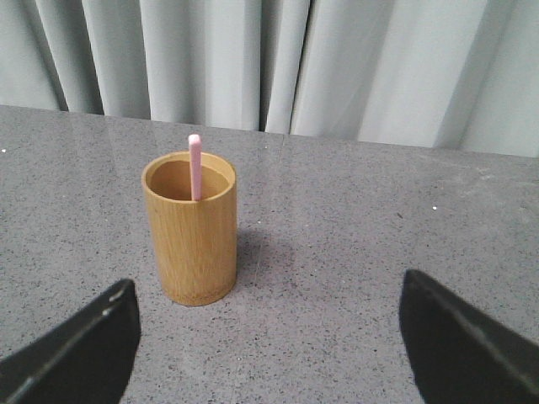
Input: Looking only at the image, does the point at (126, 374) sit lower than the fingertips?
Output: Yes.
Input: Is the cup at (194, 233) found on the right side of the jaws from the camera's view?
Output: No.
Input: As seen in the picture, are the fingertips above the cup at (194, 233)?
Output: No.
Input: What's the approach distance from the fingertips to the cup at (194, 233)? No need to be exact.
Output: Estimated 21 cm.
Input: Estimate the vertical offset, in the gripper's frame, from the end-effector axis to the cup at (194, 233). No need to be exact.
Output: Shift 8 cm down.
